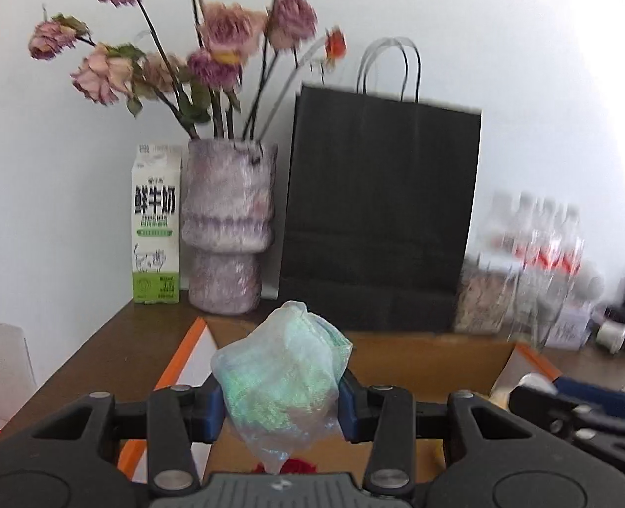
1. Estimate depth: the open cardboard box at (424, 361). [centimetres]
~34.3 cm.
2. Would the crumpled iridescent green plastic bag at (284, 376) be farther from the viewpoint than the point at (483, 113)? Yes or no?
No.
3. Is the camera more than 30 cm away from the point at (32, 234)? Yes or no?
Yes.
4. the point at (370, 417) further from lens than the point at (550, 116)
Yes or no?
No.
